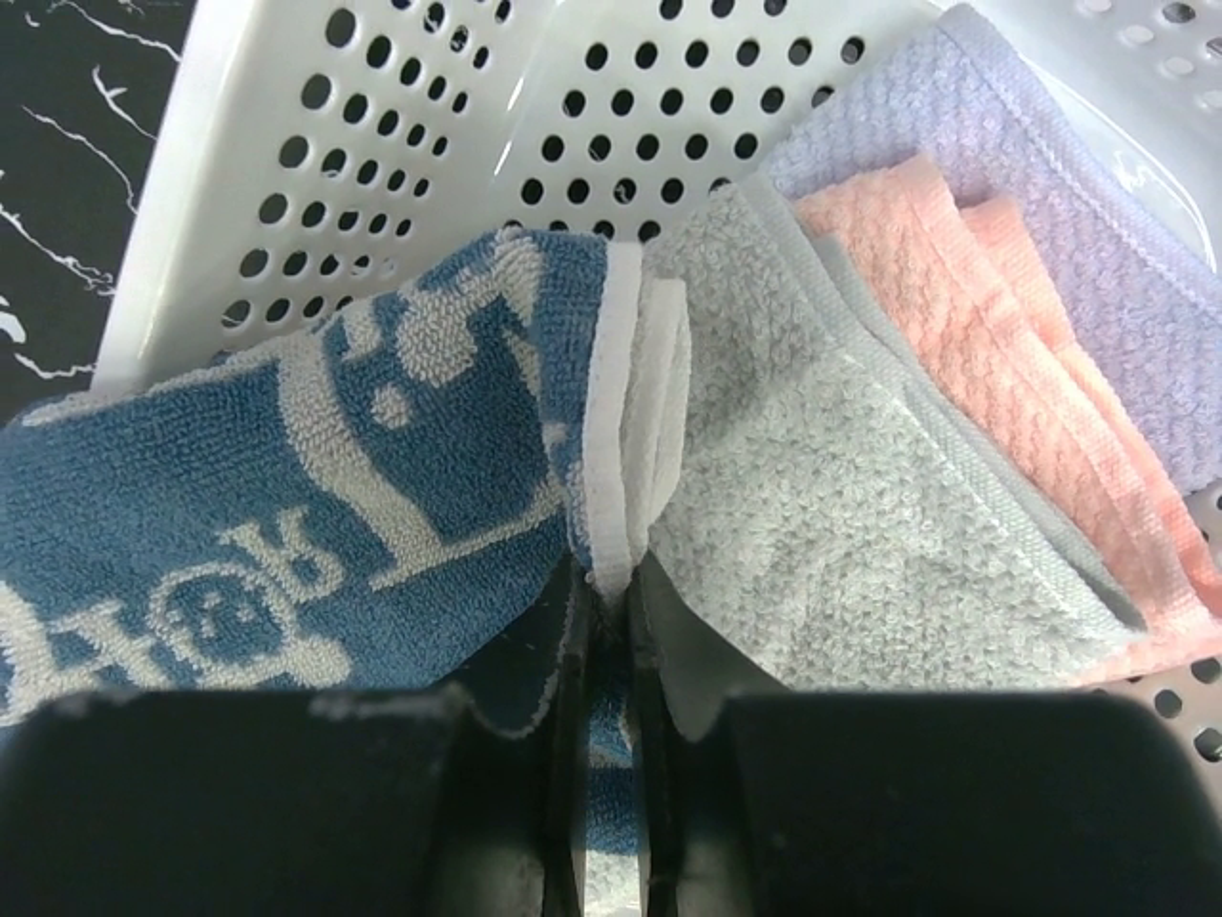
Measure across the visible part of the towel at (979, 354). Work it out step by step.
True size ≈ 13.0 cm
Endpoints: (857, 175), (1190, 660)
Apparent size = sqrt((1190 - 857)^2 + (660 - 175)^2) = 588 px
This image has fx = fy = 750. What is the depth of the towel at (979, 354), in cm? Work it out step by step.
Distance from the camera = focal length * true size / apparent size = 750 * 13.0 / 588 = 16.6 cm
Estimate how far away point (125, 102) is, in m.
0.206
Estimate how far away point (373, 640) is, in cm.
15.1
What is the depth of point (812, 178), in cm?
17.3
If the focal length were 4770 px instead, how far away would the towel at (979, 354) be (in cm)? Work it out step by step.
Distance from the camera = focal length * true size / apparent size = 4770 * 13.0 / 588 = 105.5 cm
